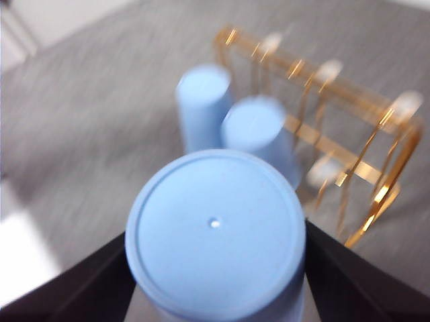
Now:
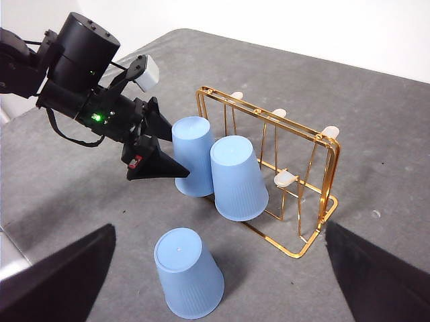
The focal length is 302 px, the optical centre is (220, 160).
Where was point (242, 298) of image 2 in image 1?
hidden
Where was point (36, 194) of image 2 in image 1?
[41, 144]
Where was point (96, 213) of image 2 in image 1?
[100, 174]
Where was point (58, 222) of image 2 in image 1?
[60, 179]
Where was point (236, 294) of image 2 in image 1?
hidden
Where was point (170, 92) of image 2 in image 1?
[198, 32]
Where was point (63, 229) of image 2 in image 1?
[64, 187]
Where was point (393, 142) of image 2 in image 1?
out of view
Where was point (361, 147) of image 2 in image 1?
out of view
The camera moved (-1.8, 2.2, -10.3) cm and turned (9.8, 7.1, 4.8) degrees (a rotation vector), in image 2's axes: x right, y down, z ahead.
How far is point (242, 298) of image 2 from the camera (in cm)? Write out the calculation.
Match in image 1: hidden, so can't triangulate
Depth ≈ 40.3 cm
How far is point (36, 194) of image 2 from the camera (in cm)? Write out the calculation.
Match in image 1: (41, 144)
Lens distortion: small
Corrected for the turn = (41, 144) rotated by (-9.8, -7.1, -4.8) degrees = (-15, 215)
Parallax in x = -15 − 36 = -51 px
Pixels from centre = -15 − 220 = -235 px
Depth = (focal length × move right − pixels from centre × move ahead) / parallax = (302 × (-1.8) − (-235) × (-10.3)) / (-51) = (-543.6 − 2420.5) / (-51) = -2964.1 / (-51) = 58.1 cm
